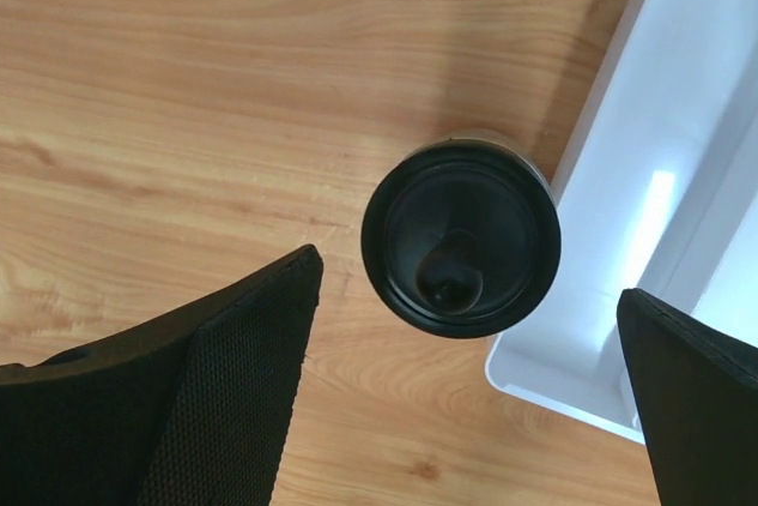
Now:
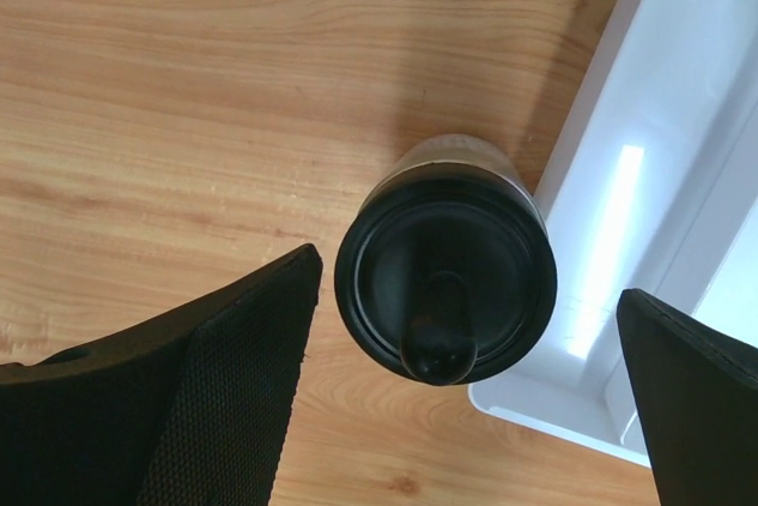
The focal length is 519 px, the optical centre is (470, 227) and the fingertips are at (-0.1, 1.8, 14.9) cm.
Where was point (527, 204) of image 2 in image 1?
[533, 172]
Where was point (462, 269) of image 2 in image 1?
[474, 229]
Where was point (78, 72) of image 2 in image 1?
[141, 74]
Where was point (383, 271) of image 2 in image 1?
[404, 228]
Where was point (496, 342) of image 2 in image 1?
[502, 301]
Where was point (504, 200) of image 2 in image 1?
[512, 166]
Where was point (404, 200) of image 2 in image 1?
[424, 166]
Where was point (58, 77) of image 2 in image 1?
[124, 79]
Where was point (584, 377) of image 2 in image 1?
[600, 366]
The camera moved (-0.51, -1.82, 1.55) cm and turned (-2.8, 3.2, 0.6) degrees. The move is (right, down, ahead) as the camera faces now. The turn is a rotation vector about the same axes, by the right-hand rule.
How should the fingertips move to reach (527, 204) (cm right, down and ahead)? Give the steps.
Same point in image 1: (533, 172)
Lens distortion: small
Without the rotation = (533, 172) rotated by (2.8, -3.2, -0.6) degrees = (503, 146)
Parallax in y = 146 − 204 = -58 px
Pixels from centre = 146 − 227 = -81 px
Depth = (focal length × move down − pixels from centre × move ahead) / parallax = (519 × (-1.82) − (-81) × 1.55) / (-58) = (-944.58 − (-125.55)) / (-58) = -819.03 / (-58) = 14.1 cm
Right of the camera = (x − centre x) × depth / focal length = (527 − 470) × 14.1 / 519 = 1.5 cm
Down from the camera = (y − centre y) × depth / focal length = (204 − 227) × 14.1 / 519 = -0.6 cm
From the fingertips = (right, down, depth) − fingertips = (1.5, -0.6, 14.1) − (-0.1, 1.8, 14.9) = (1.6, -2.4, -0.8) cm
Between the fingers? no
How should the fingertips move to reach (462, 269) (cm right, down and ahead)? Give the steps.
Same point in image 1: (474, 229)
Lens distortion: small
Without the rotation = (474, 229) rotated by (2.8, -3.2, -0.6) degrees = (445, 204)
Parallax in y = 204 − 269 = -65 px
Pixels from centre = 204 − 227 = -23 px
Depth = (focal length × move down − pixels from centre × move ahead) / parallax = (519 × (-1.82) − (-23) × 1.55) / (-65) = (-944.58 − (-35.65)) / (-65) = -908.93 / (-65) = 14.0 cm
Right of the camera = (x − centre x) × depth / focal length = (462 − 470) × 14.0 / 519 = -0.2 cm
Down from the camera = (y − centre y) × depth / focal length = (269 − 227) × 14.0 / 519 = 1.1 cm
From the fingertips = (right, down, depth) − fingertips = (-0.2, 1.1, 14.0) − (-0.1, 1.8, 14.9) = (-0.1, -0.7, -0.9) cm
Between the fingers? maybe
